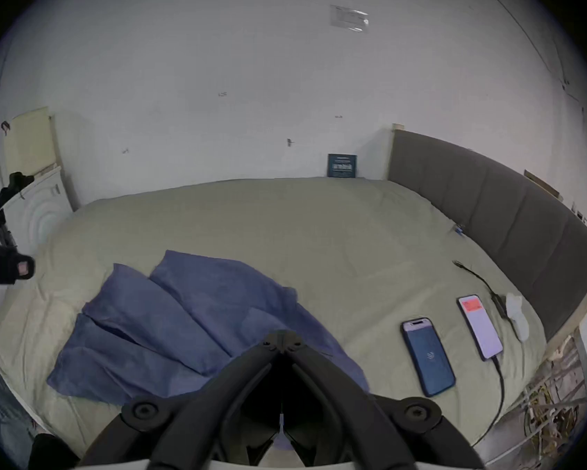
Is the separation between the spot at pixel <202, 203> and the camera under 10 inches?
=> No.
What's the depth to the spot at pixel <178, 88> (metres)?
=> 0.719 metres, roughly.
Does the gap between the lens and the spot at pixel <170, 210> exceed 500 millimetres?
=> Yes.
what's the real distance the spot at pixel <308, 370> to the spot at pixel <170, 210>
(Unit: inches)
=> Somewhere around 31.2 inches.
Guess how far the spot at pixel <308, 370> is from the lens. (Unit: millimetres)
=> 66 millimetres or so.
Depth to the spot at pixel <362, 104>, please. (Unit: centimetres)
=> That's 90.1 centimetres.
